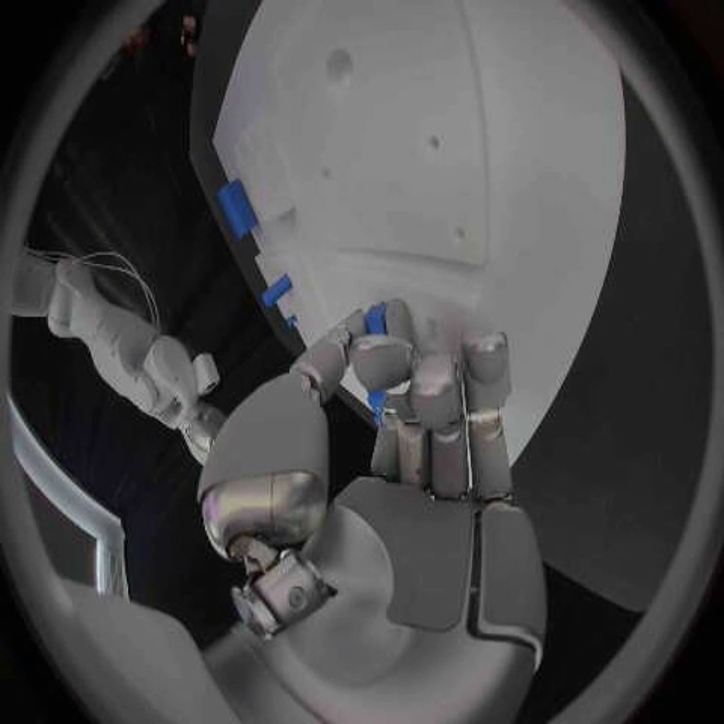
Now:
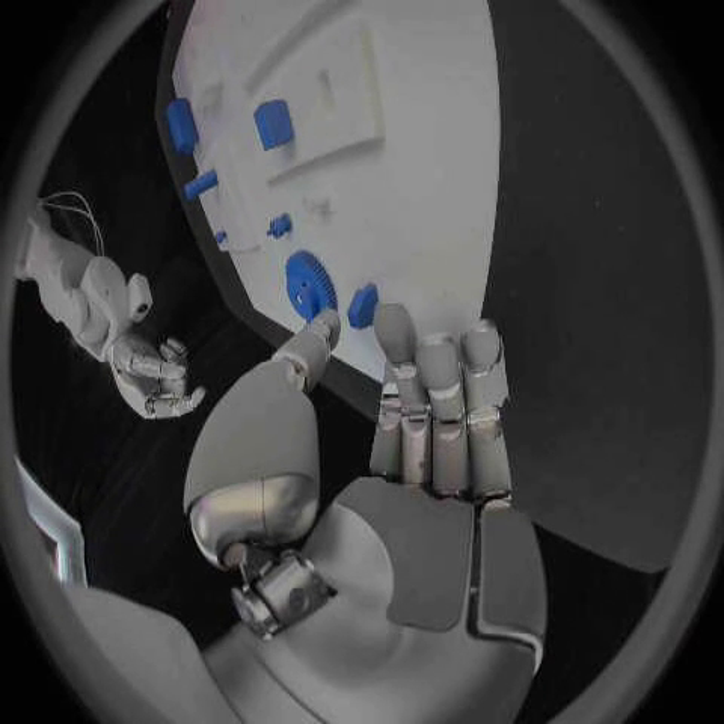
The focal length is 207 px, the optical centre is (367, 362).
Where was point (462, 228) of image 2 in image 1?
[522, 430]
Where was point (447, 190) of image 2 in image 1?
[518, 412]
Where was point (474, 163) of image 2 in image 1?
[541, 409]
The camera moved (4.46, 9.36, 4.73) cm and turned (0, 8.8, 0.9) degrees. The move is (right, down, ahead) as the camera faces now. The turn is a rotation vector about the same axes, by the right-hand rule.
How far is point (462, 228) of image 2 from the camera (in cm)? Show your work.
In image 1: (522, 430)
Lens distortion: too large to triangulate
Estimated depth ≈ 9.1 cm
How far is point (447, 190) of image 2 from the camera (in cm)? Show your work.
In image 1: (518, 412)
Lens distortion: too large to triangulate
Estimated depth ≈ 8.4 cm
